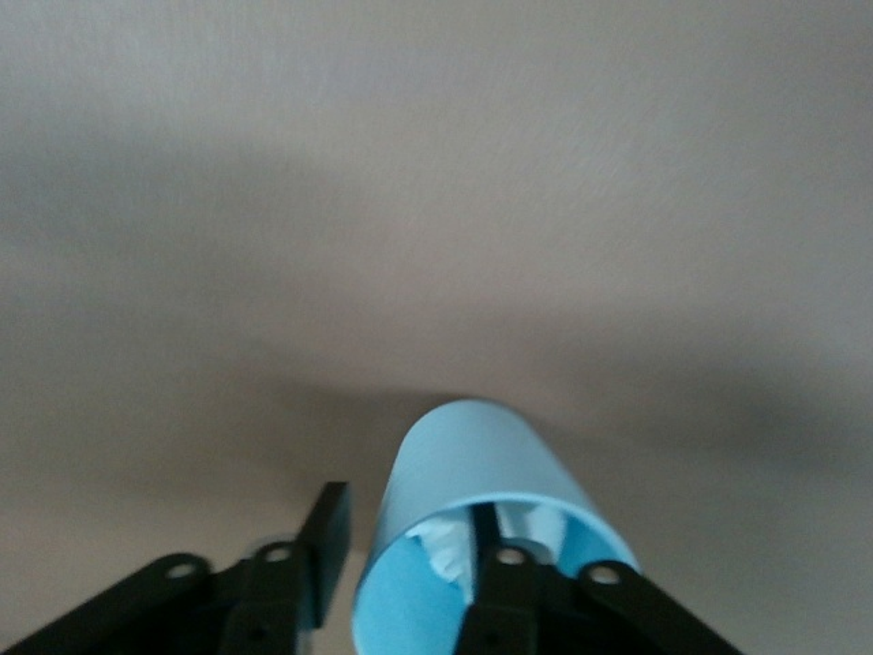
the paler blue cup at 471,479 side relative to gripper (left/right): right
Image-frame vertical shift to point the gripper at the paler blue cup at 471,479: up
